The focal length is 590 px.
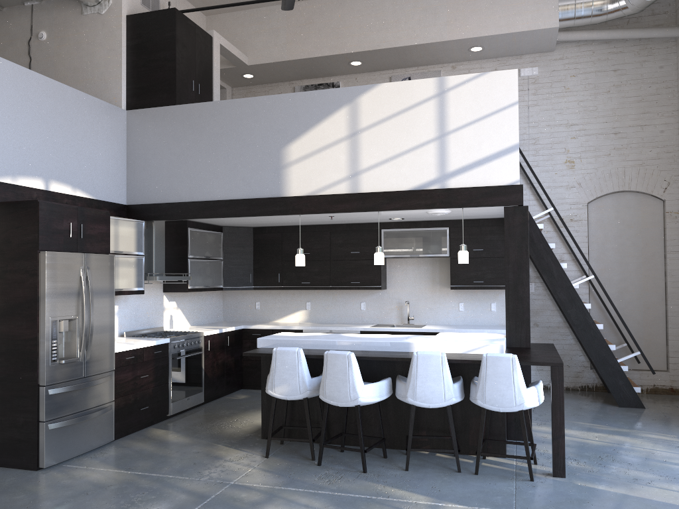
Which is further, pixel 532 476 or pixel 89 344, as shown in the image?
pixel 89 344

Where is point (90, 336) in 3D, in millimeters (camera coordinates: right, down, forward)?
(-2182, 638, 5154)

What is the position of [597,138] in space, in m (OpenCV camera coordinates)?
(3.45, -1.68, 7.86)

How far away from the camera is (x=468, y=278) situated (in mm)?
7598

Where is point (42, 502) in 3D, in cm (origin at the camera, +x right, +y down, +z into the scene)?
(-204, 165, 405)

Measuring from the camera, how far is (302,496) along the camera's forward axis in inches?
162

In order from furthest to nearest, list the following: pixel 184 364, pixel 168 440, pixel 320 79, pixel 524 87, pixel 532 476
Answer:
1. pixel 320 79
2. pixel 524 87
3. pixel 184 364
4. pixel 168 440
5. pixel 532 476

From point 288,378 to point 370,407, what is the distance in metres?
0.86

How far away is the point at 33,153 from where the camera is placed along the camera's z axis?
18.0 feet

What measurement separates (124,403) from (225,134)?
2989 millimetres

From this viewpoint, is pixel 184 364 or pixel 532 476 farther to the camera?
pixel 184 364

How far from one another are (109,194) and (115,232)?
2.20 feet

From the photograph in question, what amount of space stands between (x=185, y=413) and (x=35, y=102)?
142 inches

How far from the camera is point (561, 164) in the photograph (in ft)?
26.2

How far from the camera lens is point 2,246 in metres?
4.87

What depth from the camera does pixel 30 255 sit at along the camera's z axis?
4.78 m

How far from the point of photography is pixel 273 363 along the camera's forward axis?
5.01 m

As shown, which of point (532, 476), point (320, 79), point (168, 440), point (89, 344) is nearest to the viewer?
point (532, 476)

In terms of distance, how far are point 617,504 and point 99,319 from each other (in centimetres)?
441

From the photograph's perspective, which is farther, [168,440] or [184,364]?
[184,364]

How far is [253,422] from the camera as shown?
247 inches

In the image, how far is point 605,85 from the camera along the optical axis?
25.7 ft

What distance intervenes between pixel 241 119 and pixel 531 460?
14.5ft
